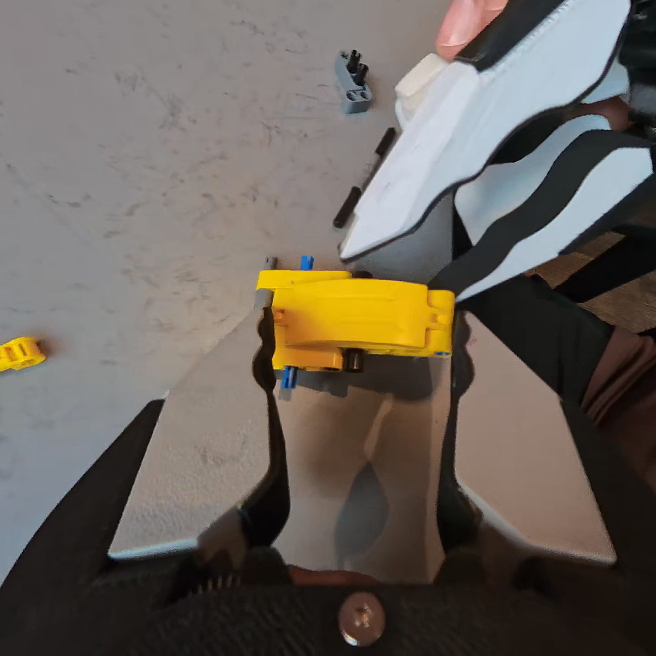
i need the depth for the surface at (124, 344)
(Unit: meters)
0.149 m.

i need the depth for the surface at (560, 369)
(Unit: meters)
0.299 m.

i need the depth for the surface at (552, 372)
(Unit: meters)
0.297 m.

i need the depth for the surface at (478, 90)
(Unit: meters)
0.103 m.

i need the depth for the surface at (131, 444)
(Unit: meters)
0.082 m.

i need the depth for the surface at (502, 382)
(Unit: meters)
0.091 m.

